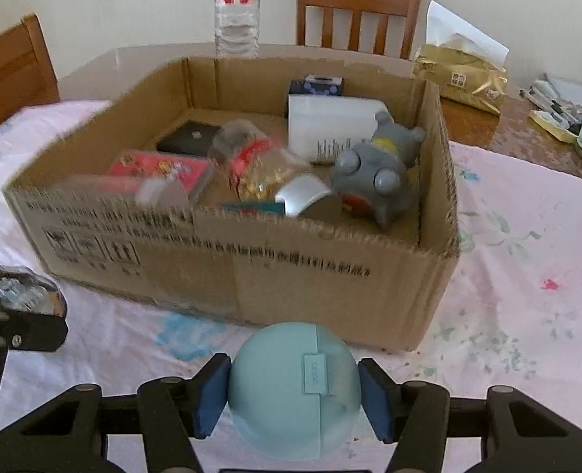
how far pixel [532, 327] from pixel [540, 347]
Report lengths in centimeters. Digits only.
1.5
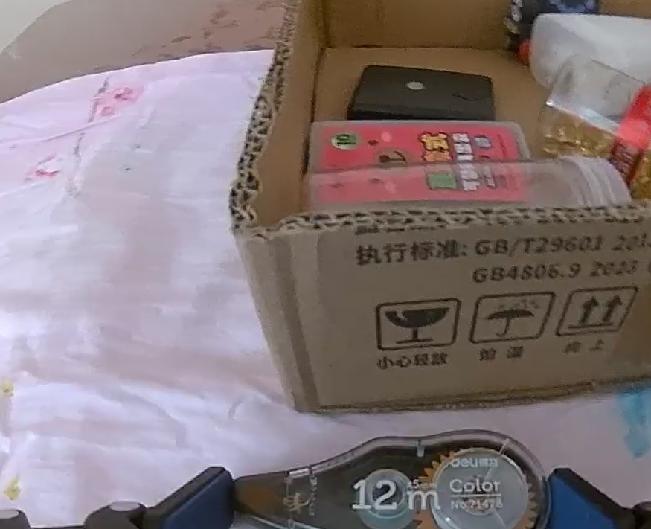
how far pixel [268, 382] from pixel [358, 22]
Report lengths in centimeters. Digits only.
22.9
